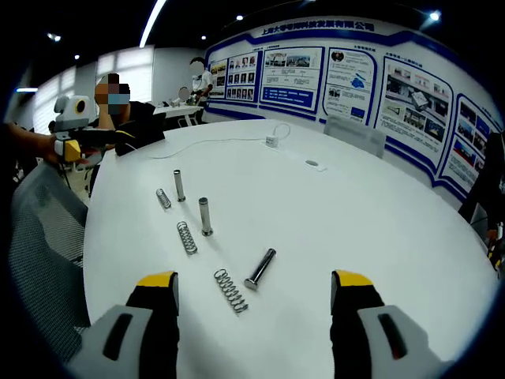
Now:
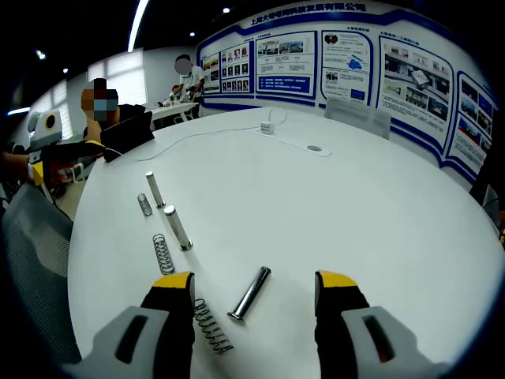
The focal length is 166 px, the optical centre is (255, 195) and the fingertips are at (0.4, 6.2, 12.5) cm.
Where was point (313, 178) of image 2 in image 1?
[311, 189]
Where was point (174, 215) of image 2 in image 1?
[206, 205]
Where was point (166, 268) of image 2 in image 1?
[190, 248]
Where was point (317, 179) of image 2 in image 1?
[314, 190]
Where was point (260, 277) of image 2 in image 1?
[269, 255]
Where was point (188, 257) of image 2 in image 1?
[209, 240]
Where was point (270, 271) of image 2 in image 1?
[275, 252]
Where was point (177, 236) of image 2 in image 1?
[203, 222]
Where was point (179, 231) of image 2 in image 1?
[205, 219]
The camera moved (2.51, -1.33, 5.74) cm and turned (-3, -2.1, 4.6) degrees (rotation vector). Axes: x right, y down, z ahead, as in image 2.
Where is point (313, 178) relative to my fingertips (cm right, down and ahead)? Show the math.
Same point in image 1: (311, 189)
Lens distortion: small
Corrected for the turn = (311, 189) rotated by (3, 2.1, -4.6) degrees = (317, 175)
Shift in x = 317 − 313 = 4 px, too small to triangulate
Depth ≈ 29.3 cm
Right of the camera ≈ 10.7 cm
Down from the camera ≈ -3.0 cm
From the fingertips = (right, down, depth) − fingertips = (10.7, -3.0, 29.3) − (0.4, 6.2, 12.5) = (10.3, -9.2, 16.8) cm
Between the fingers? no
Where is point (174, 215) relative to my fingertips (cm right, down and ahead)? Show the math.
Same point in image 1: (206, 205)
Lens distortion: too large to triangulate
Depth ≈ 14.2 cm
Right of the camera ≈ -7.6 cm
Down from the camera ≈ 1.9 cm
From the fingertips = (right, down, depth) − fingertips = (-7.6, 1.9, 14.2) − (0.4, 6.2, 12.5) = (-8.0, -4.3, 1.7) cm
Between the fingers? no
